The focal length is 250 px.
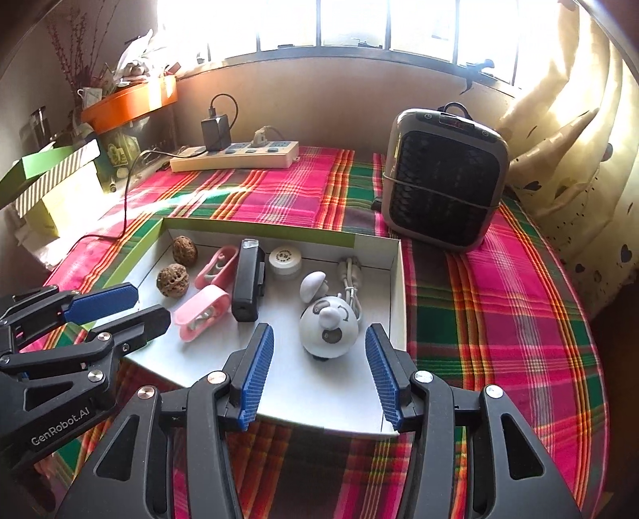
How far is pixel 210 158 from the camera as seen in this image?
389 mm

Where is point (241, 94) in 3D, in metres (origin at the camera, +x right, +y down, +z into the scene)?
(-0.179, -0.384, 0.460)

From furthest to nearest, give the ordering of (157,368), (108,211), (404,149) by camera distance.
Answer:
(108,211), (404,149), (157,368)

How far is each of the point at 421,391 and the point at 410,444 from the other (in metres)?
0.085

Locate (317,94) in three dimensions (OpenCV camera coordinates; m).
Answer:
(-0.004, -0.345, 0.434)

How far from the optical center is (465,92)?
1.116 ft

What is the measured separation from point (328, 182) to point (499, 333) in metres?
0.289

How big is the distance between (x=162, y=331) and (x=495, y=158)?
27.3 centimetres

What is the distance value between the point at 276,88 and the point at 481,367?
584 mm

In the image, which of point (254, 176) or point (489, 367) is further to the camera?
point (254, 176)

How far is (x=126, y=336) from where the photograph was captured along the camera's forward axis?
91 millimetres

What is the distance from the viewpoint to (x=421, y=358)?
0.157m

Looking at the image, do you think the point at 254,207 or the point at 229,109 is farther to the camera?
the point at 229,109

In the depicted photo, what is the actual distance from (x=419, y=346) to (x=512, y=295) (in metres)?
0.129

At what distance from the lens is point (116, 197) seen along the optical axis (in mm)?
369

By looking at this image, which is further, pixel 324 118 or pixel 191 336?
pixel 324 118

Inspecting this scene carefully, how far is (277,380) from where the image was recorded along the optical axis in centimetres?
14.7

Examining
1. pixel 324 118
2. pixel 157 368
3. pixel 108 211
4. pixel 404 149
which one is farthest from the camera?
pixel 324 118

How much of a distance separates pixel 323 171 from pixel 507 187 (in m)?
0.369

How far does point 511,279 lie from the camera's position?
21.1 cm

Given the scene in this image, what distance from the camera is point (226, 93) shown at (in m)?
0.461

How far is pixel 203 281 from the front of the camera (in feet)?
0.639

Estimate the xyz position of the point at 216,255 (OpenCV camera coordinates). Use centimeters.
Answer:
(-9.1, -0.4, 20.5)
